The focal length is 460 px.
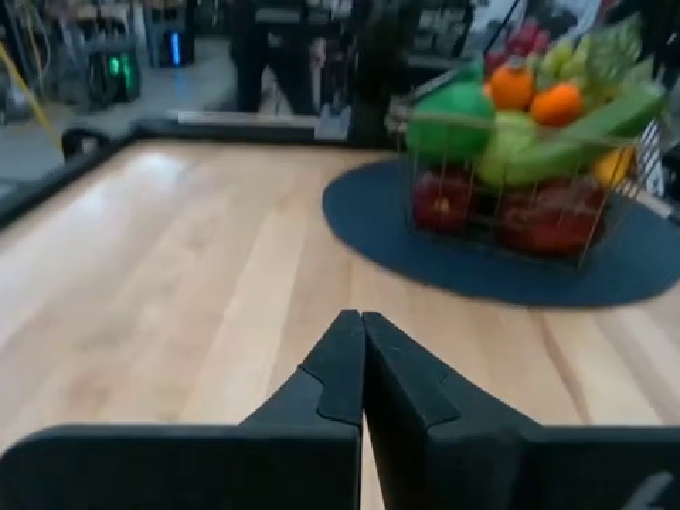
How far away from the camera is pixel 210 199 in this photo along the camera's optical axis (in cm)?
52.1

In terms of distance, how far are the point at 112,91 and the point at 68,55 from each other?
497 mm

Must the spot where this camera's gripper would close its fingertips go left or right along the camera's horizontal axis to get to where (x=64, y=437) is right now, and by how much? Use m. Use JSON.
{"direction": "left", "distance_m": 0.026}

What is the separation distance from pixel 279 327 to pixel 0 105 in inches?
194.91

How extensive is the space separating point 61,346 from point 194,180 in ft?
1.01

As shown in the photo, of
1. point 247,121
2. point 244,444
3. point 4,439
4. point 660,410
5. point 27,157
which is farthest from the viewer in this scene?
point 27,157

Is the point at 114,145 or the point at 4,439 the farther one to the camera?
the point at 114,145

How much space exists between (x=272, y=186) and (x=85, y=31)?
501.4 cm

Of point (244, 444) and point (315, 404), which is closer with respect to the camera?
point (244, 444)

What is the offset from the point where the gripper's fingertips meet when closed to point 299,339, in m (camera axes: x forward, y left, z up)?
(0.211, 0.033, -0.039)

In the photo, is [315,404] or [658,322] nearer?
[315,404]

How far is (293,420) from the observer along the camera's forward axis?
6.0 centimetres

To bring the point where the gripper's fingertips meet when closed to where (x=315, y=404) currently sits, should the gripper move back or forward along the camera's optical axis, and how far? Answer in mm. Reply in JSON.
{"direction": "back", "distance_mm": 45}

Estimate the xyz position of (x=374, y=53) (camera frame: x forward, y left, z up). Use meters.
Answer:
(0.638, -0.047, 0.279)

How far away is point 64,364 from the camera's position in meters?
0.28

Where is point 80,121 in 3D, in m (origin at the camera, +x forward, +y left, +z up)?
(3.905, 2.281, 1.175)

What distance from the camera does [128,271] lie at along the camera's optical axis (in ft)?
1.26

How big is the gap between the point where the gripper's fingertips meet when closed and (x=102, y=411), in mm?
215

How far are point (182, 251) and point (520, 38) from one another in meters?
0.42

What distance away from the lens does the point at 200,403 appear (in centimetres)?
26.6

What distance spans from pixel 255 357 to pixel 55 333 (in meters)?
0.14

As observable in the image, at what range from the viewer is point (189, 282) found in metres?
0.38

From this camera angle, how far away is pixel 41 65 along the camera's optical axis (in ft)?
13.76

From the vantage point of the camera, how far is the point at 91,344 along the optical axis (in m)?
0.30

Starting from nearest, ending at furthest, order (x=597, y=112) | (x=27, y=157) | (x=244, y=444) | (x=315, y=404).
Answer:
(x=244, y=444) → (x=315, y=404) → (x=597, y=112) → (x=27, y=157)

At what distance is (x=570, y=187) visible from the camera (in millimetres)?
398

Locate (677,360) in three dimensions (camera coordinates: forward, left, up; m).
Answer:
(0.323, -0.232, -0.073)
